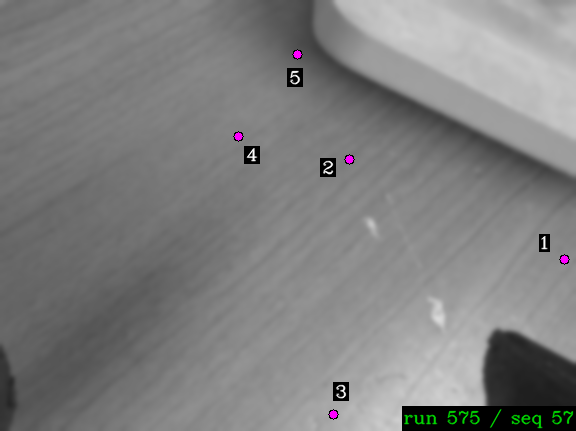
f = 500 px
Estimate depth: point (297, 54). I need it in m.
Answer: About 0.181 m
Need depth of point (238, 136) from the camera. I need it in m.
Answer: About 0.166 m
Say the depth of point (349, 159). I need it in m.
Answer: About 0.181 m
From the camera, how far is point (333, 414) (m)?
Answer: About 0.162 m
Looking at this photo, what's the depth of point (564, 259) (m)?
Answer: About 0.211 m
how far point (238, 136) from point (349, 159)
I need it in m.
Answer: About 0.042 m
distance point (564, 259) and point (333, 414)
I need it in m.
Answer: About 0.117 m
